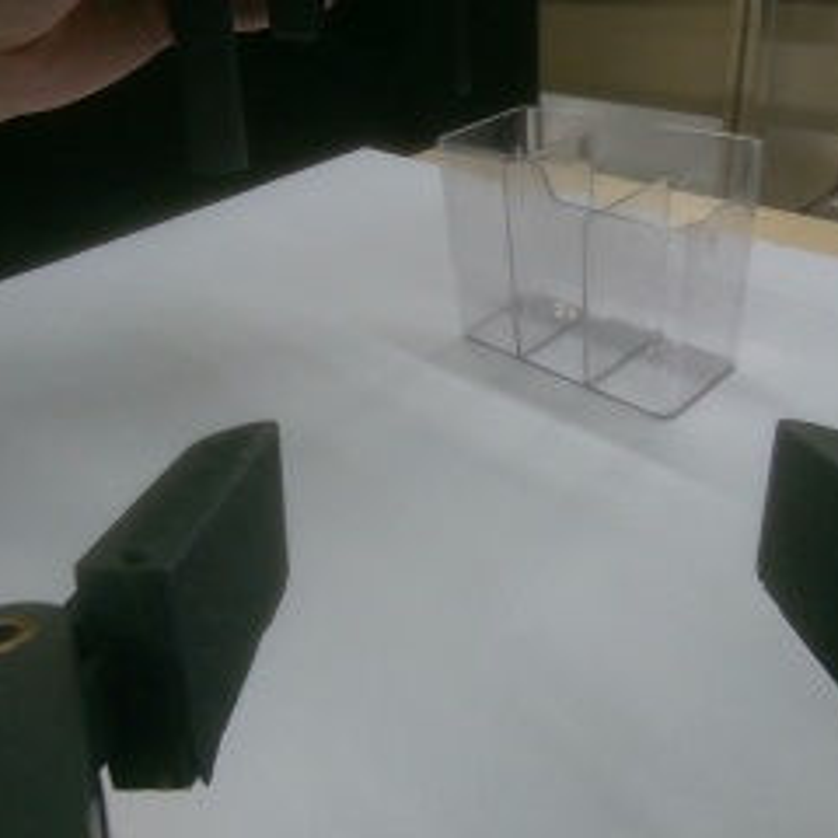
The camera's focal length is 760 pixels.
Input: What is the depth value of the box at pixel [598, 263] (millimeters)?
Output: 301 millimeters
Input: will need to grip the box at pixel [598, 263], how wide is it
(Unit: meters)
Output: 0.134 meters
